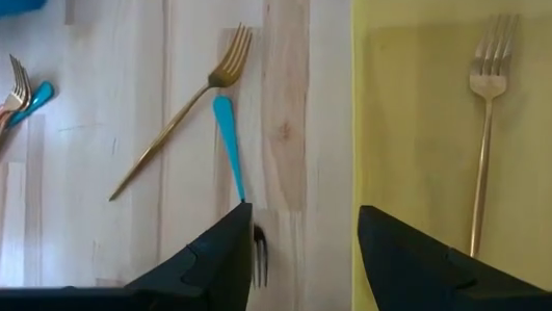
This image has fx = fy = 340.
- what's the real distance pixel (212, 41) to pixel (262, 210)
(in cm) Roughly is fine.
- roughly 17 cm
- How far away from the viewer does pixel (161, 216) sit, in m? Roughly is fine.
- About 0.33 m.
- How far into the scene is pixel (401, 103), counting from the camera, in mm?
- 283 mm from the camera.
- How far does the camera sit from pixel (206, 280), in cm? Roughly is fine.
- Close to 6 cm.
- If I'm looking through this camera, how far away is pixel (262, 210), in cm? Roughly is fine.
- 31 cm or so.
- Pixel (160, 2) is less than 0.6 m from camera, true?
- Yes.
